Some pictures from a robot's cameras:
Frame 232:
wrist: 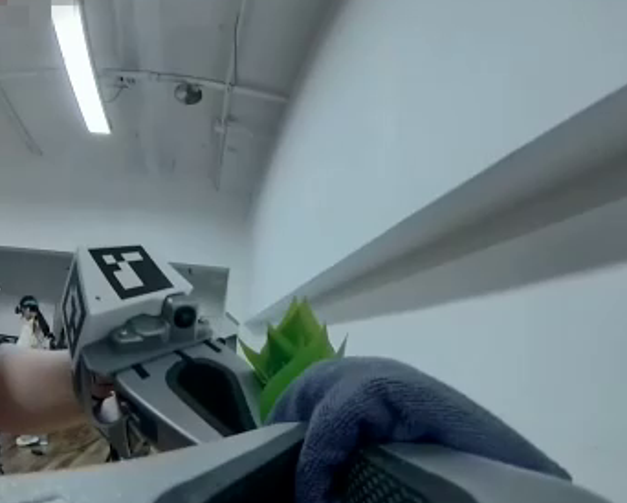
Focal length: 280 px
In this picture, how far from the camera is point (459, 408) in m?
approx. 0.071m
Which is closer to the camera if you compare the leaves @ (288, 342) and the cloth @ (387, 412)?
the cloth
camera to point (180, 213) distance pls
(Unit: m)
approx. 3.120m
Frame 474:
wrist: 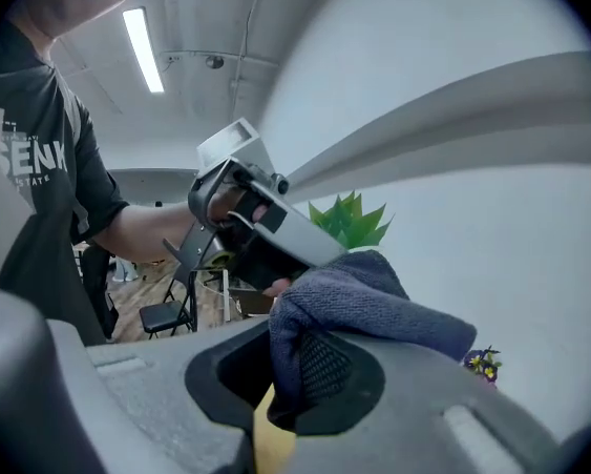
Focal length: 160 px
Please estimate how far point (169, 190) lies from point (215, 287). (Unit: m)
approx. 3.093m
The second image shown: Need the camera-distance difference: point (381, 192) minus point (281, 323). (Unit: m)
approx. 0.484m
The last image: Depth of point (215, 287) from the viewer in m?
approx. 2.613m
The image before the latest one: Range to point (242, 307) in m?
approx. 3.004m
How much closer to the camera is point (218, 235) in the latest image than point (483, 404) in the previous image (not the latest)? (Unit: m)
0.312m
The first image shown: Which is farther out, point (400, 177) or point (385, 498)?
point (400, 177)
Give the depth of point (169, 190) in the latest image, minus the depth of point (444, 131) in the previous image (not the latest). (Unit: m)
3.067m
